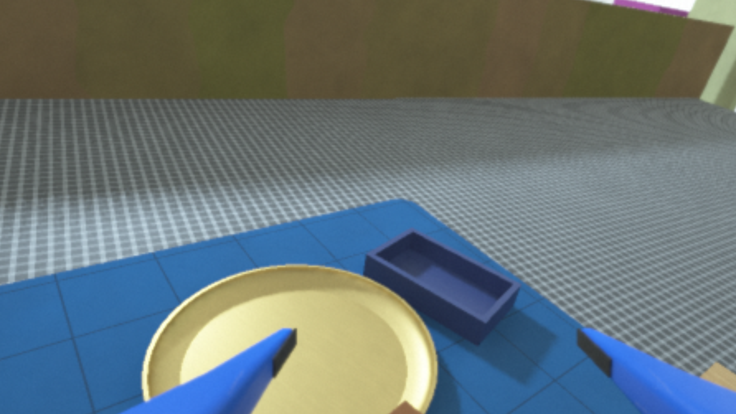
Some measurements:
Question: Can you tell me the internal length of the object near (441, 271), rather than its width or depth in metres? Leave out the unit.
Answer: 0.088

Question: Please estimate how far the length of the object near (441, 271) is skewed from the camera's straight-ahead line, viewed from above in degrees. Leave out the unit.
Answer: 54

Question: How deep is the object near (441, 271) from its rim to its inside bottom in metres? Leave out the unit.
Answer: 0.016

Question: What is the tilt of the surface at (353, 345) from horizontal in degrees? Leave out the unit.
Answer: 0

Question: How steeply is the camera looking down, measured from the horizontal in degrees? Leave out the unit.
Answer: 29

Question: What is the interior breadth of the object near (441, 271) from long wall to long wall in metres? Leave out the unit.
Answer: 0.048

